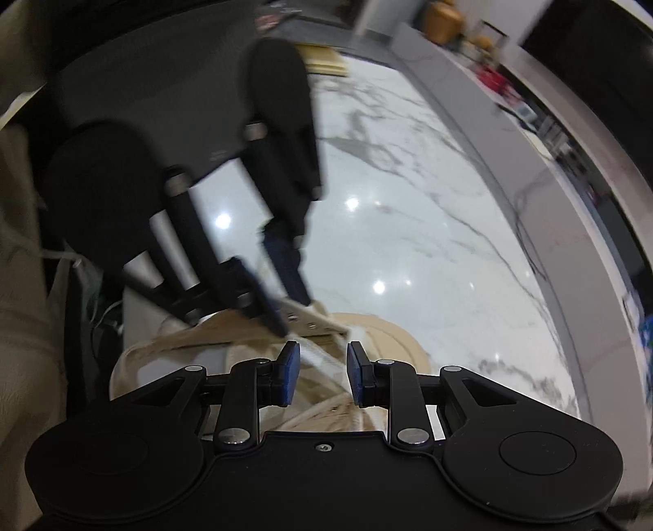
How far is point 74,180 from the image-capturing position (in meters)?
0.062

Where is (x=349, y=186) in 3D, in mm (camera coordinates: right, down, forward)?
(30, -112, 371)

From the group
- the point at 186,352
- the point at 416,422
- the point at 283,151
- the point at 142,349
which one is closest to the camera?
the point at 416,422

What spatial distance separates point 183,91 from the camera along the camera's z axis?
7.9 cm

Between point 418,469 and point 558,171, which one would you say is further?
point 558,171

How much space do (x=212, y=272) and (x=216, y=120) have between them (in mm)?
58

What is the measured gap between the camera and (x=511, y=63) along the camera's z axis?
1281 millimetres

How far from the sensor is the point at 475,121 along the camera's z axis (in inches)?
55.60

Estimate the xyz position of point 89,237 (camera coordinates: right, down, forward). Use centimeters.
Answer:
(-7.2, -1.1, 7.3)

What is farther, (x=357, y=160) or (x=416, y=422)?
(x=357, y=160)

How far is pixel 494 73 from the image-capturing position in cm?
136.8

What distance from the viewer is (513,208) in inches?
50.70

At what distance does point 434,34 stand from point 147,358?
241.5cm

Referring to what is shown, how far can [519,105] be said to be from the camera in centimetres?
129.2

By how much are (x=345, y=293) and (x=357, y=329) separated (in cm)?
10.9

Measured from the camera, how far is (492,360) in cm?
31.6

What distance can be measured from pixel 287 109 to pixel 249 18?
0.045m

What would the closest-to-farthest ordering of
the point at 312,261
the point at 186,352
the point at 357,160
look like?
the point at 186,352 < the point at 312,261 < the point at 357,160

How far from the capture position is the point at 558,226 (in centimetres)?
105.9

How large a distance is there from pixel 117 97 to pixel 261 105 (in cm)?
5.9

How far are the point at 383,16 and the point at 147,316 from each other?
286.2 centimetres

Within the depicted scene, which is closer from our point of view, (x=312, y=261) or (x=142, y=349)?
(x=142, y=349)

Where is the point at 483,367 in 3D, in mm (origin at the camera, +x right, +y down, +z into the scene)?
(184, 106, 307)
